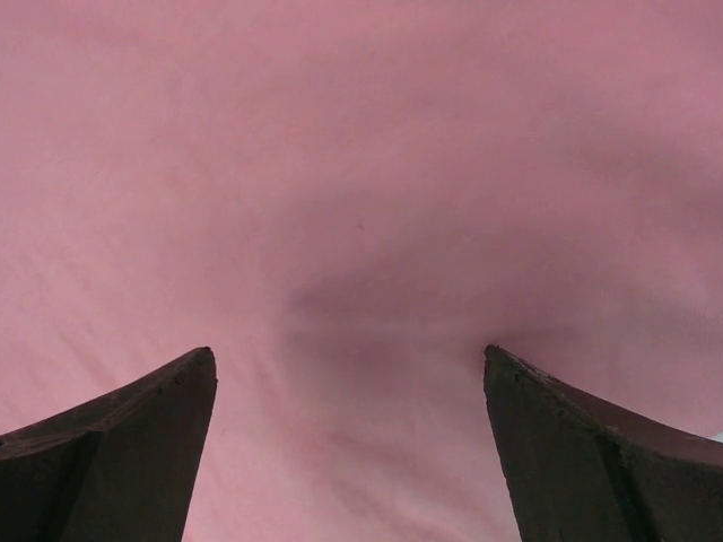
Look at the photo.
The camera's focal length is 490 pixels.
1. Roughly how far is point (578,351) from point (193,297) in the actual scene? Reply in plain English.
I get 13.8 centimeters.
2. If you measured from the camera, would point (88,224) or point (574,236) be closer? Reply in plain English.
That would be point (574,236).
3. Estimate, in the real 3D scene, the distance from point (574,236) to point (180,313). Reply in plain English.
The distance is about 14.2 centimeters.
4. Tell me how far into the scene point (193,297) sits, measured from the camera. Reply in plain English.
About 18.4 centimeters from the camera.
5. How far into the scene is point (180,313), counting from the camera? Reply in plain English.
I'd estimate 18.7 centimeters.
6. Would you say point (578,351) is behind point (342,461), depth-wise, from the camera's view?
No
